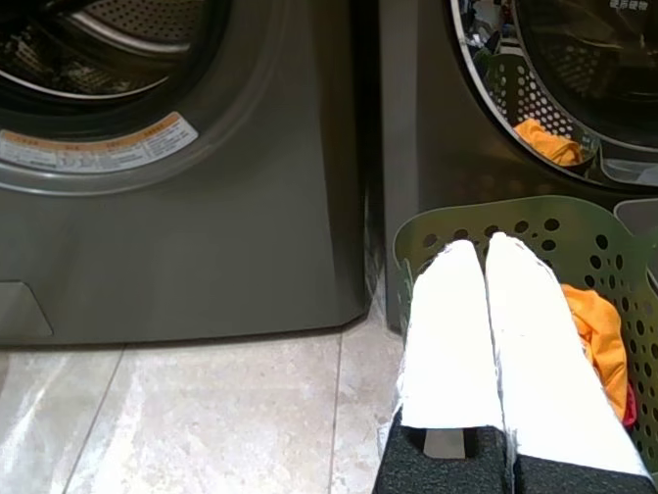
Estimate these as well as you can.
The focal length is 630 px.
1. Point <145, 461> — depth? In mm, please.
876
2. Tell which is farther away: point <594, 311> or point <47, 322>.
point <47, 322>
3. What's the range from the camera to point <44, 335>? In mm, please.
1022
